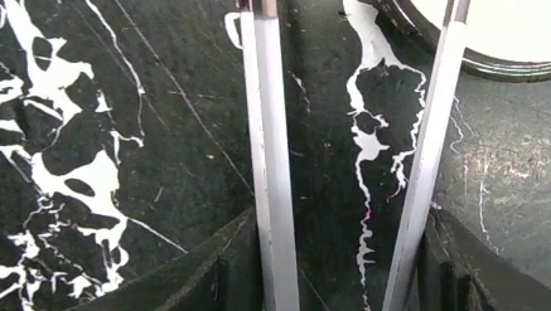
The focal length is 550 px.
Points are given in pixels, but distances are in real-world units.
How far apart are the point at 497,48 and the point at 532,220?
6.1 centimetres

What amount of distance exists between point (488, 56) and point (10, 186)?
15.4cm

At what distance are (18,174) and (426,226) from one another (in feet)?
0.436

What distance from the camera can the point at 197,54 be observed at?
17.0 cm

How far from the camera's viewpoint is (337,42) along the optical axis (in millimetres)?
162

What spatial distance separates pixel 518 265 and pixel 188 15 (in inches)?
5.14

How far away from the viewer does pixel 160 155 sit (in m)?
0.181

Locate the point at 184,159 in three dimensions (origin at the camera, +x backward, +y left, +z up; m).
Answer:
(-0.180, 0.028, -0.001)

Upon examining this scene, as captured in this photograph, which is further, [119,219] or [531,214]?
[119,219]

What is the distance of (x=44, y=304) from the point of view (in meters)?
0.203

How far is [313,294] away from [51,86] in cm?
10.5

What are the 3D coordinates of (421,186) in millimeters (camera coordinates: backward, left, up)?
(-139, -38, -8)

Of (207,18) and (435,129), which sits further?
(207,18)

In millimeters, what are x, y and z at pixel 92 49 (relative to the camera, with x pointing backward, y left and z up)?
(-176, 54, 32)

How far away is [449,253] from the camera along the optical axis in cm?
10.4

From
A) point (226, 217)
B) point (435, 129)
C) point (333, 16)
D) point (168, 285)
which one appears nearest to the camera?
point (168, 285)

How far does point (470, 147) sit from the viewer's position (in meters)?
0.163

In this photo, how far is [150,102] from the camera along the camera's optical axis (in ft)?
0.580

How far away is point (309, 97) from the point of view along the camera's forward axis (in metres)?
0.168

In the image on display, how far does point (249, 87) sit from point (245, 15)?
0.020m

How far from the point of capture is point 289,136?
172 mm

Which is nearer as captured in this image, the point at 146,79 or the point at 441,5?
the point at 441,5

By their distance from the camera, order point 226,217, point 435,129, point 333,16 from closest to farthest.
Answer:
point 435,129
point 333,16
point 226,217
